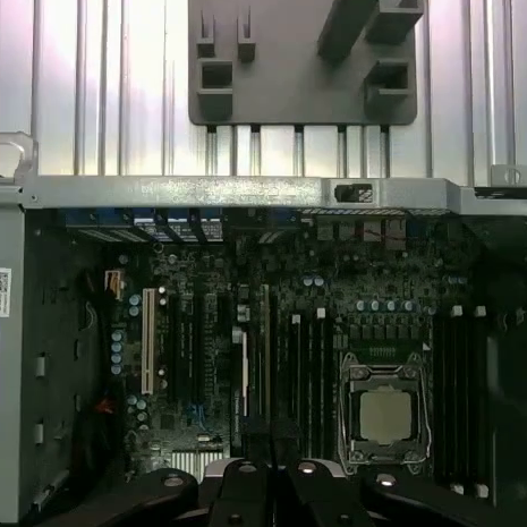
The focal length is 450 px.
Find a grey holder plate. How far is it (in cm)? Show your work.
Position in the image: (257, 71)
Endpoints: (189, 56), (414, 56)
Apparent size = 414 - 189 = 225 px
Physical size ~ 20.5 cm
Depth = focal length * physical size / apparent size = 450 * 20.5 / 225 = 41.0 cm
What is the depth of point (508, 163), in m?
0.414
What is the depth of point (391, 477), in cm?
10.9
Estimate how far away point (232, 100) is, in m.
0.376
